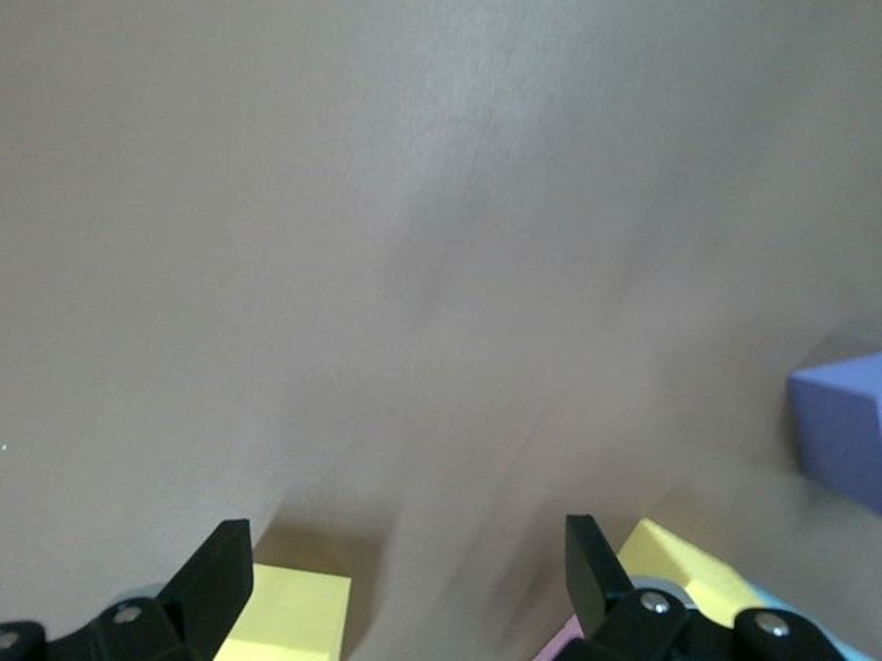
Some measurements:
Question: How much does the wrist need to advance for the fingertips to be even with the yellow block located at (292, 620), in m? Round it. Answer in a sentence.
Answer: In the pointing direction, the distance still to close between the jaws and the yellow block located at (292, 620) is 0.08m.

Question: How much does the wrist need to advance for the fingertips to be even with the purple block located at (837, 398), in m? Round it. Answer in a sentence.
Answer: In the pointing direction, the distance still to close between the jaws and the purple block located at (837, 398) is 0.09m.

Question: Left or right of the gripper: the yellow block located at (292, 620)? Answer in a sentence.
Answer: To reach the yellow block located at (292, 620), the hand has to go left.

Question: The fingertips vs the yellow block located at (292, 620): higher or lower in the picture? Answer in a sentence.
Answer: In the picture, the fingertips appear higher than the yellow block located at (292, 620).

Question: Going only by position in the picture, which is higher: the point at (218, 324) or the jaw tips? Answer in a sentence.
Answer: The point at (218, 324) is higher in the picture.

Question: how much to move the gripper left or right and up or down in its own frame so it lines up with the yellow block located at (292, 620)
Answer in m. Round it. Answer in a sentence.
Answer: The sideways and vertical offset from the gripper's axis to the yellow block located at (292, 620) is 0.06m left and 0.09m down.

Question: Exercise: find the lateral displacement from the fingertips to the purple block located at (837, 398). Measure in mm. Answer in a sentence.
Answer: With respect to the gripper tips, the lateral displacement of the purple block located at (837, 398) is 202mm right.

